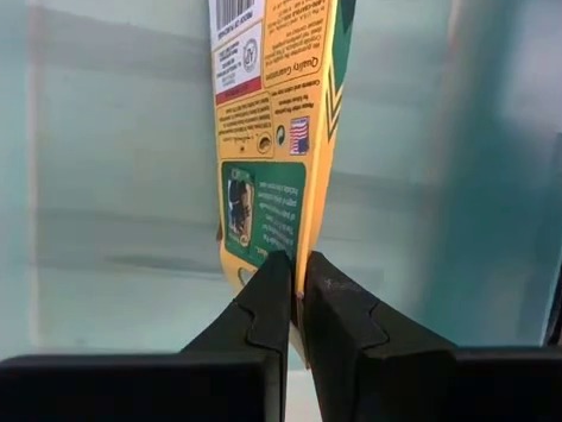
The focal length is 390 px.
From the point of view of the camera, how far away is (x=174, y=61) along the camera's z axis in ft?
0.469

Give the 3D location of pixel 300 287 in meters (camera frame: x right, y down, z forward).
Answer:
(0.005, 0.019, 0.097)

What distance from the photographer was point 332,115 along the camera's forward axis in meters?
0.099

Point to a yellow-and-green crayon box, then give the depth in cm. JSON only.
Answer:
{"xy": [272, 127], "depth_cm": 11.1}

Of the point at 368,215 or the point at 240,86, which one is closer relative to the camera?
the point at 240,86

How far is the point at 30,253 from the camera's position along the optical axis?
145 millimetres

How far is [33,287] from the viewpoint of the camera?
14.7 cm

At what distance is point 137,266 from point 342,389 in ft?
0.357

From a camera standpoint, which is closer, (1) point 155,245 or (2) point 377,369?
(2) point 377,369

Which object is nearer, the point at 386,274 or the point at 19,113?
the point at 19,113

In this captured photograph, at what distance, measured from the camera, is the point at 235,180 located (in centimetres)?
13.1

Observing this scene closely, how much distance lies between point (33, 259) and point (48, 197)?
0.083 ft

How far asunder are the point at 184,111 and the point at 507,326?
0.607 ft

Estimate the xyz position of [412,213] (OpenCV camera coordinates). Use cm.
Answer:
(6.0, 0.1, 18.0)

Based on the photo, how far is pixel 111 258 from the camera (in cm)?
15.2

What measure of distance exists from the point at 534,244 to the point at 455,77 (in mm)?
76

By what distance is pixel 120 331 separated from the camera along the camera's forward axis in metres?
0.159

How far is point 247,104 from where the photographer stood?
0.402ft
